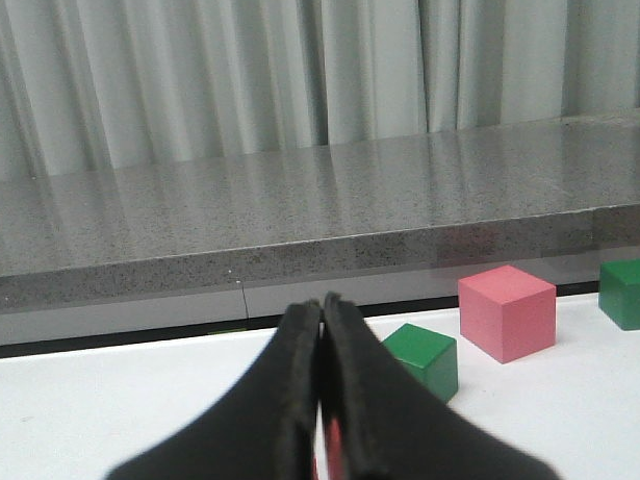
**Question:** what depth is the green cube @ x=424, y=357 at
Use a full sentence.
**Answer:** The green cube @ x=424, y=357 has a depth from the camera of 0.396 m.

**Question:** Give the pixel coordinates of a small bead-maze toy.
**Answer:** There isn't a small bead-maze toy in this view.

